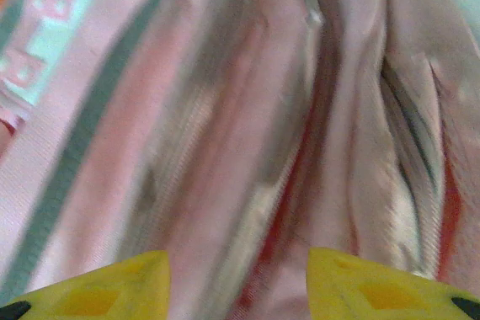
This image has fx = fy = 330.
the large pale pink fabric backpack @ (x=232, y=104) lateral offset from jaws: left: 0.1 cm
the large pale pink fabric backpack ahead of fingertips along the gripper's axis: 7.4 cm
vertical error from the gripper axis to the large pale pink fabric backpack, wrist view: up: 2.1 cm
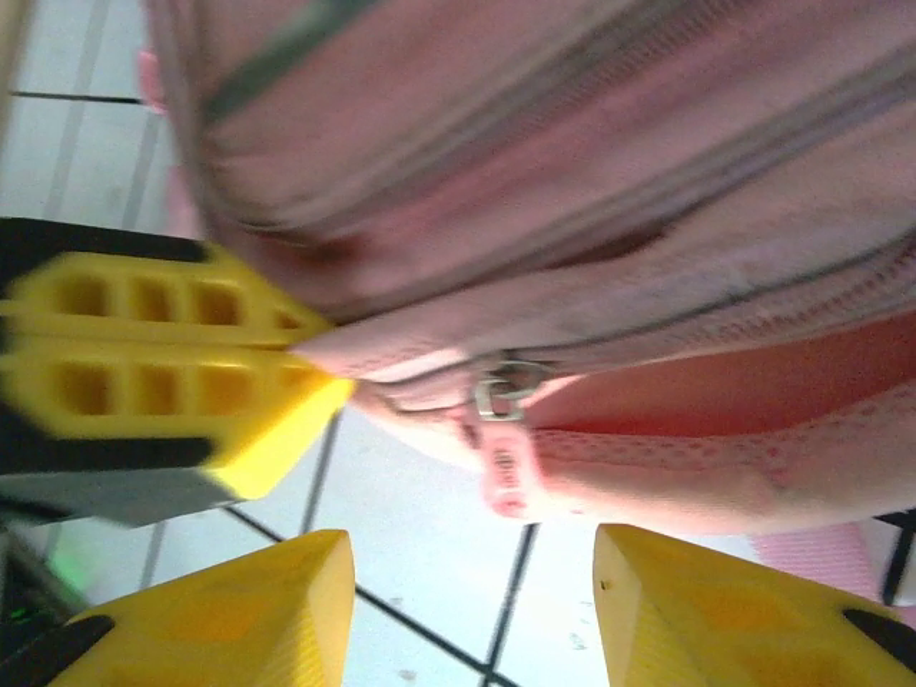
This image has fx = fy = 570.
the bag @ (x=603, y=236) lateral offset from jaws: right: 2.8 cm
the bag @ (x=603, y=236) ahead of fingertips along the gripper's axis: 4.6 cm
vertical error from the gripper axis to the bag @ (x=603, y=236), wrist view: up: 4.1 cm
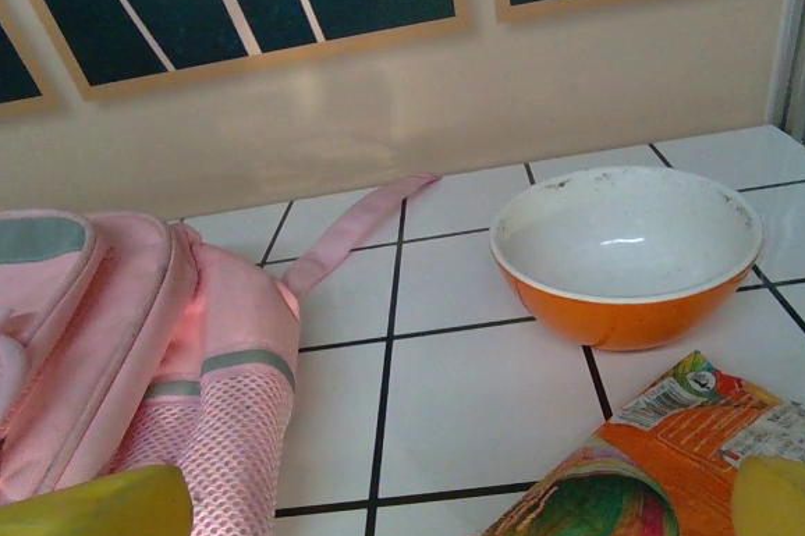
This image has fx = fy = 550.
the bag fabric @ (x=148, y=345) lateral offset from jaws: left: 13.5 cm
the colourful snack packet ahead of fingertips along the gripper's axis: 4.3 cm
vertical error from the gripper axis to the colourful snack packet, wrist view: down: 6.2 cm
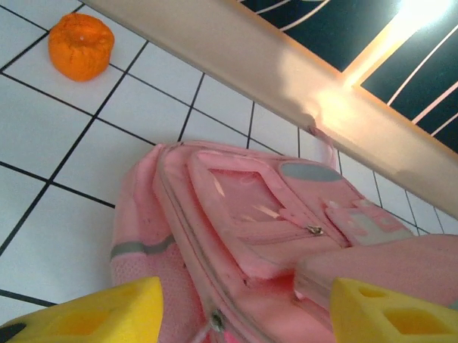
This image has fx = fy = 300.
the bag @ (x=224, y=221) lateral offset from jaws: left: 1.5 cm
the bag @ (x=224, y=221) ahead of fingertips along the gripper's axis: 13.1 cm
